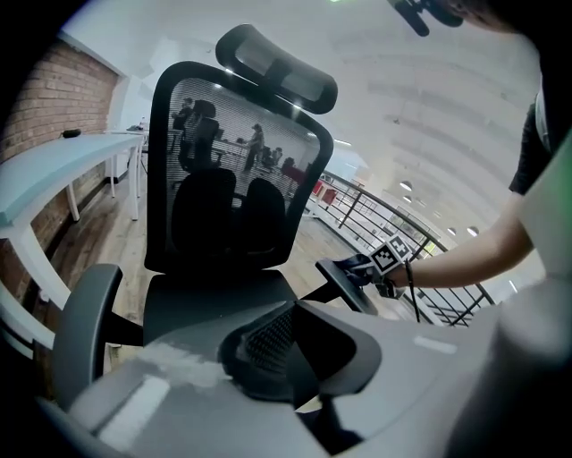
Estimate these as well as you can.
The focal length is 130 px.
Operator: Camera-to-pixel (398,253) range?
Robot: 27.2 centimeters
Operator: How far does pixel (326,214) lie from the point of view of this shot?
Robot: 293.0 centimeters
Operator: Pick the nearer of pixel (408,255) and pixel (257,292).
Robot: pixel (408,255)
